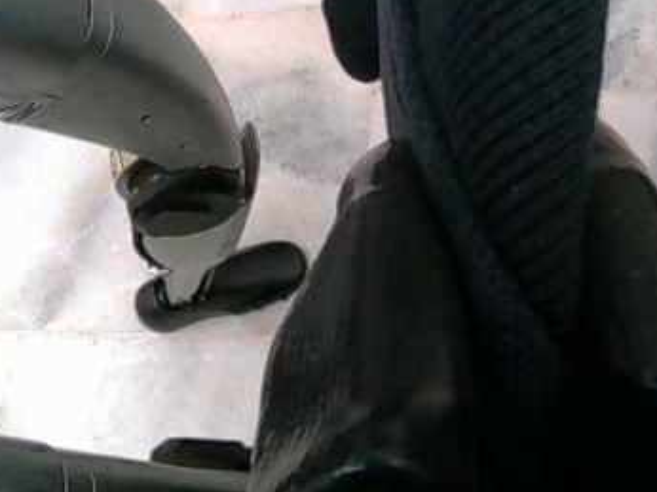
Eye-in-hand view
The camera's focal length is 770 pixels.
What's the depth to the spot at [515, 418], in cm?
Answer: 5.9 cm
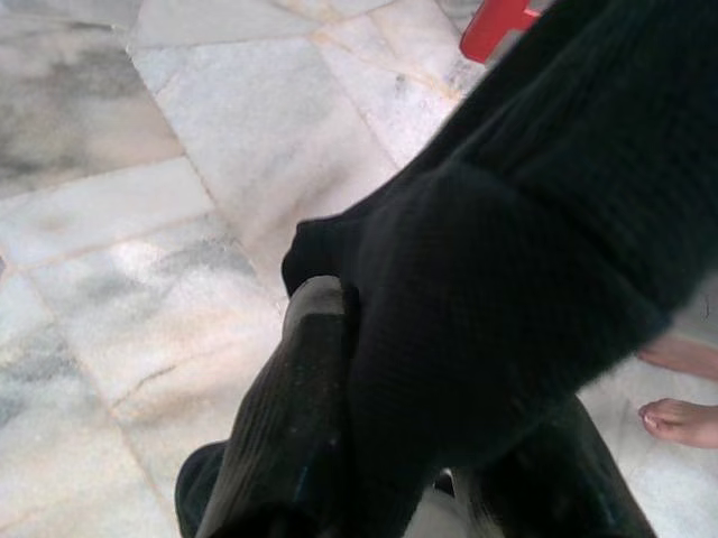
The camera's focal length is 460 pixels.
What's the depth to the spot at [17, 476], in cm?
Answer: 58.2 cm
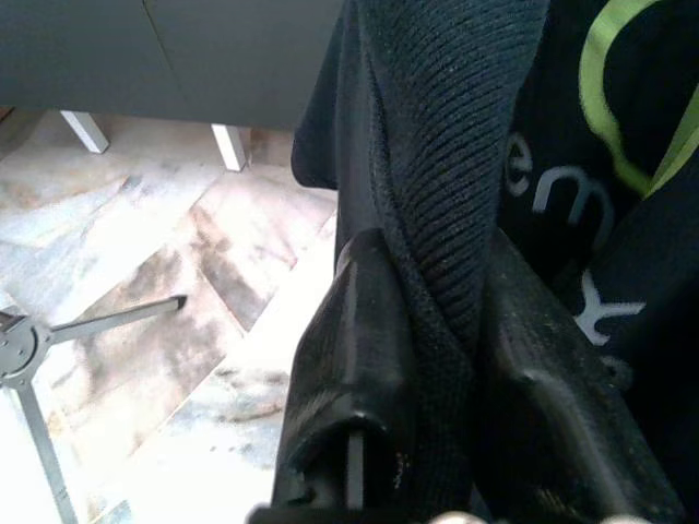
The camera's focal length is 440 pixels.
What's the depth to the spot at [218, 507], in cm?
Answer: 69.1 cm
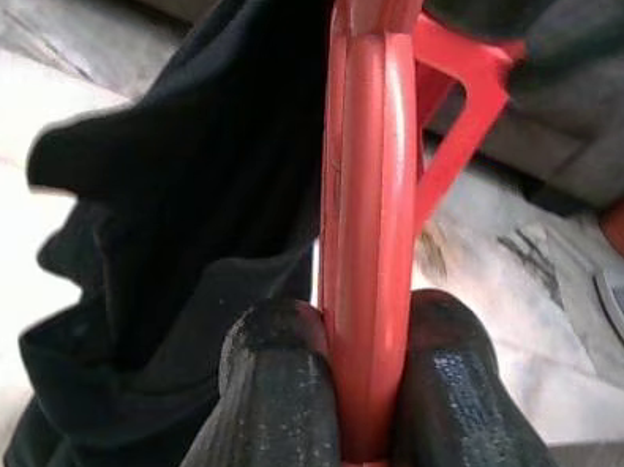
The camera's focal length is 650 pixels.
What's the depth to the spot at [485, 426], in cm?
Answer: 6.2 cm
